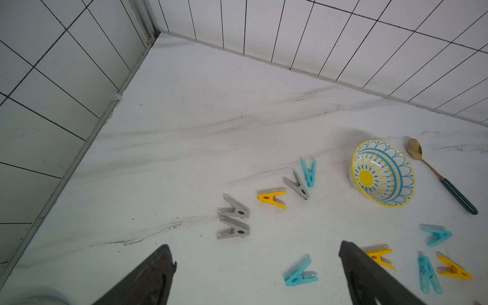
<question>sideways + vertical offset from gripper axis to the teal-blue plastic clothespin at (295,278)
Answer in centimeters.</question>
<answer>7.3 centimeters right / 21.6 centimeters down</answer>
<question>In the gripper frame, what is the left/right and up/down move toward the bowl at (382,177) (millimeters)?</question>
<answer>271 millimeters right / 115 millimeters down</answer>
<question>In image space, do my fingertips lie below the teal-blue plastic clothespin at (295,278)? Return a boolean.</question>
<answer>false</answer>
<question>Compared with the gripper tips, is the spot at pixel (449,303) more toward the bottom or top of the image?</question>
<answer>bottom</answer>
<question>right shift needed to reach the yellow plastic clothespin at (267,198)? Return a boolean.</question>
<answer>true</answer>
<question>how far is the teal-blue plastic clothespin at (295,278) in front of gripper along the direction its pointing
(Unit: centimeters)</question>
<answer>10.3 centimeters</answer>
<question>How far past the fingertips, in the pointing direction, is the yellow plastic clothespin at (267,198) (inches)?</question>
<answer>7.5 inches</answer>
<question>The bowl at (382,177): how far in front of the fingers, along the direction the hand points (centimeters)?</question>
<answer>23.4 centimeters</answer>
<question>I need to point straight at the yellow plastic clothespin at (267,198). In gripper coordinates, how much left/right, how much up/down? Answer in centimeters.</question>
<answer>3.0 centimeters right / 13.0 centimeters down</answer>
